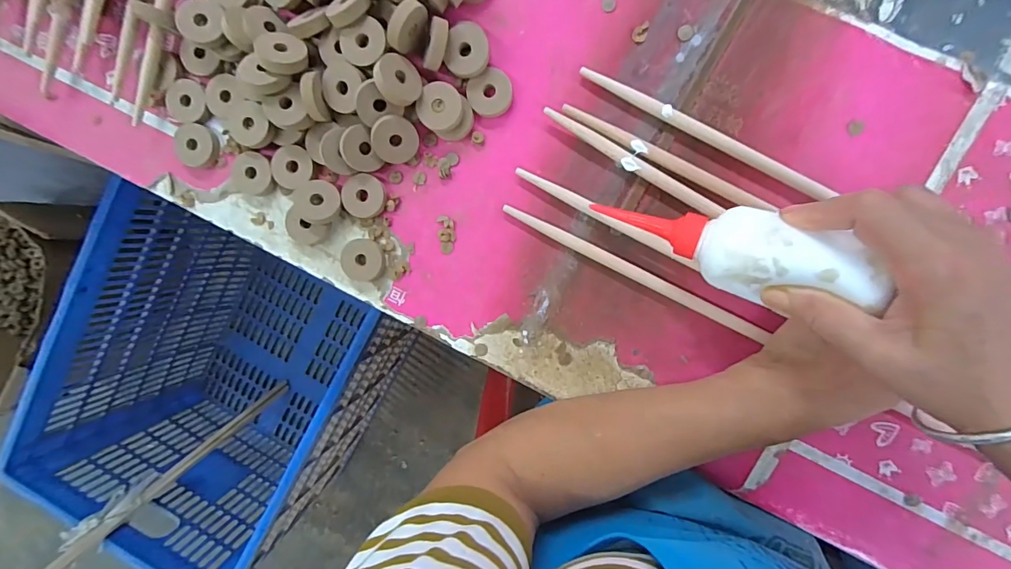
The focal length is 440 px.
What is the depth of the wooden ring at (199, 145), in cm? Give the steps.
Edges: (174, 145), (219, 145)
Actual size ≈ 3.8 cm
Size in the image = 219 − 174 = 45 px
Distance = focal length × actual size ÷ size in the image = 440 × 3.8 ÷ 45 = 37.2 cm
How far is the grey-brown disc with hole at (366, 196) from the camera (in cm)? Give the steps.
Edges: (363, 173), (363, 219)
Actual size ≈ 3.7 cm
Size in the image = 219 − 173 = 46 px
Distance = focal length × actual size ÷ size in the image = 440 × 3.7 ÷ 46 = 35.4 cm
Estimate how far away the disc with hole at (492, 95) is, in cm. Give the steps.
Edges: (489, 66), (489, 117)
Actual size ≈ 3.9 cm
Size in the image = 117 − 66 = 51 px
Distance = focal length × actual size ÷ size in the image = 440 × 3.9 ÷ 51 = 33.6 cm
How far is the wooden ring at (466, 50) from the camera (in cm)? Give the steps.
Edges: (466, 21), (466, 78)
Actual size ≈ 4.3 cm
Size in the image = 78 − 21 = 57 px
Distance = focal length × actual size ÷ size in the image = 440 × 4.3 ÷ 57 = 33.2 cm
